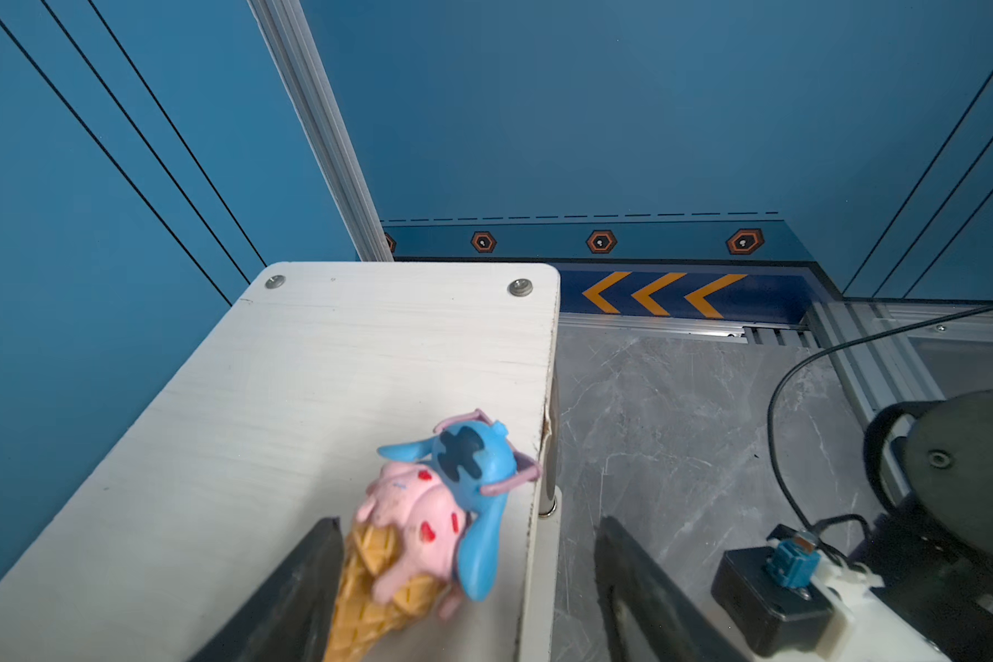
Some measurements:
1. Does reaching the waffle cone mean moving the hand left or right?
Left
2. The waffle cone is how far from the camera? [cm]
8.2 cm
